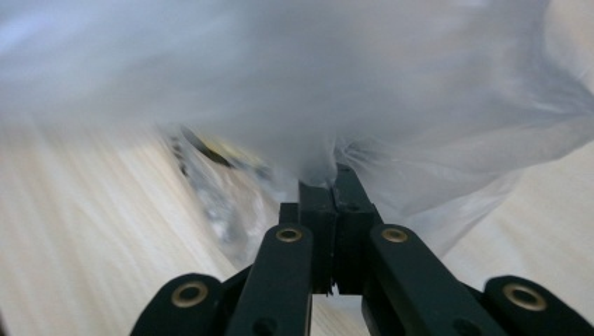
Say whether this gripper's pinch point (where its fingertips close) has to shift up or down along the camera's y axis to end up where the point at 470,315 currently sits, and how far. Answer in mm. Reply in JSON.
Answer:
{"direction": "down", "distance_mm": 17}

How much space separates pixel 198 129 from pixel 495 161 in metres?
0.200

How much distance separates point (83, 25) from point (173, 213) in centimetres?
20.3

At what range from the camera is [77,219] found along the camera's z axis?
8.03 inches

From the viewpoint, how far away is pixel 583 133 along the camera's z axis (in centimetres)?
19.4

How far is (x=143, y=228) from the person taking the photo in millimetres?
197

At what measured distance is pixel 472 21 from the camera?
0.745ft

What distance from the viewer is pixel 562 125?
0.197 metres

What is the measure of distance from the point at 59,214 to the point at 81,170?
3.4cm

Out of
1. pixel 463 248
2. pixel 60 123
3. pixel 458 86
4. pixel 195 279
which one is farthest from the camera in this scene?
pixel 60 123

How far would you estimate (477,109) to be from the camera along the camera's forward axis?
0.673 feet

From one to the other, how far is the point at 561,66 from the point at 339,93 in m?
0.156

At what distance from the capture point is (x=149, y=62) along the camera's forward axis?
0.250 meters

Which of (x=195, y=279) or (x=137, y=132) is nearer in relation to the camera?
(x=195, y=279)

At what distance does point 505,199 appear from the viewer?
183mm

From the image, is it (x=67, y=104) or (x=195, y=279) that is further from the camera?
(x=67, y=104)

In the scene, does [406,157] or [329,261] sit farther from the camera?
[406,157]

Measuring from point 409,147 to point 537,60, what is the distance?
0.117m

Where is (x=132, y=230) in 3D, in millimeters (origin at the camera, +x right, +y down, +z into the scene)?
(-107, 41, 197)

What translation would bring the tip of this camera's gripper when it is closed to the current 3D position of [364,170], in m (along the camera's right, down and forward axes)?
(0.034, -0.005, 0.079)

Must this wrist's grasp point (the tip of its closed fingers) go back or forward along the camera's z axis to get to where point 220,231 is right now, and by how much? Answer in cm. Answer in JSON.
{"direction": "forward", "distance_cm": 7.9}

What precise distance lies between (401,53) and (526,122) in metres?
0.095

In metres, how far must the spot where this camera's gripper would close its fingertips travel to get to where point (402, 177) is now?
0.095

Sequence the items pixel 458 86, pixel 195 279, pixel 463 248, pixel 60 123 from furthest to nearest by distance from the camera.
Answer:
pixel 60 123, pixel 458 86, pixel 463 248, pixel 195 279

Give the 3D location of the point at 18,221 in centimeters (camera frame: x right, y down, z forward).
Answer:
(-19.0, 3.7, 20.7)

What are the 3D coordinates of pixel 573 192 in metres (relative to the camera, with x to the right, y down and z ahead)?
(0.166, 0.015, 0.181)

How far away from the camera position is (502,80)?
210mm
